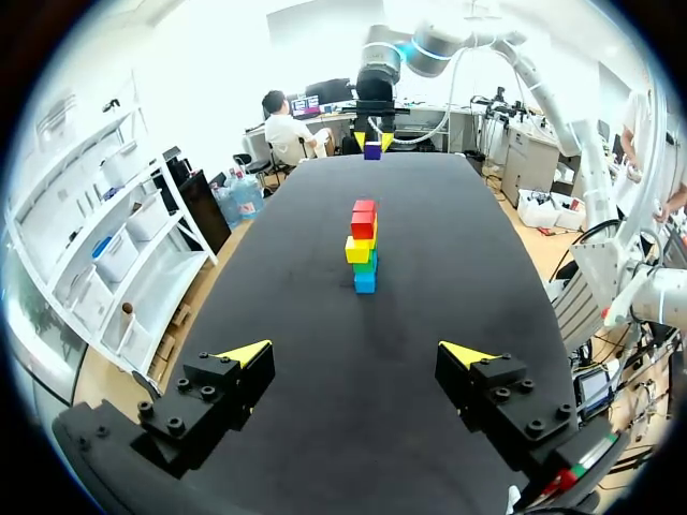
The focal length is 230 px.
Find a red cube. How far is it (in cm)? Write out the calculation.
Location: (363, 219)
Edge pixels: (363, 211), (363, 238)
Span in pixels = 238 − 211 = 27 px
Real span ≈ 4.0 cm
Distance from the camera = focal length × real span / span in pixels = 230 × 4.0 / 27 = 34.1 cm
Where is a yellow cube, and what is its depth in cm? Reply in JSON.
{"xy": [356, 251], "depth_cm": 32.8}
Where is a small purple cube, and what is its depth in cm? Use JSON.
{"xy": [373, 147], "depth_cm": 37.1}
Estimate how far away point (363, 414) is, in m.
0.238
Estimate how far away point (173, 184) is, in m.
1.139
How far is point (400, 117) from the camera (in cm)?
248.7
